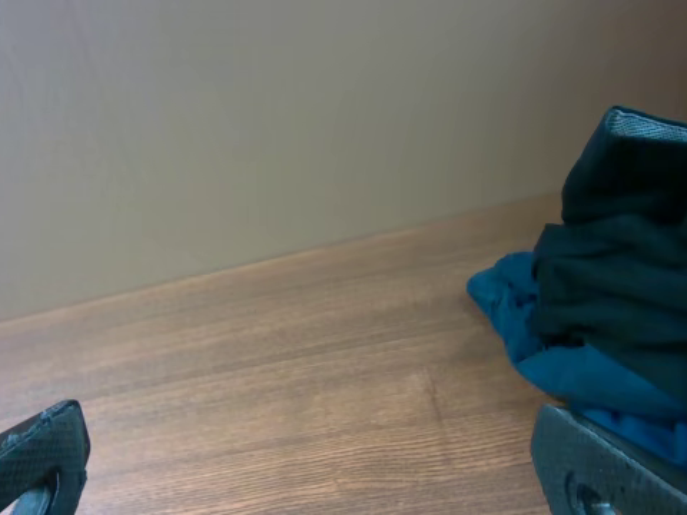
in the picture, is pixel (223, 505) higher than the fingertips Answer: no
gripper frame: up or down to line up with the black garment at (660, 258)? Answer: down
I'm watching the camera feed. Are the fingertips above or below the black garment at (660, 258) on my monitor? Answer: below
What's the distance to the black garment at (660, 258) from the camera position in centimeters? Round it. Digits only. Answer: 22
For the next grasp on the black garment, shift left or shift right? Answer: right
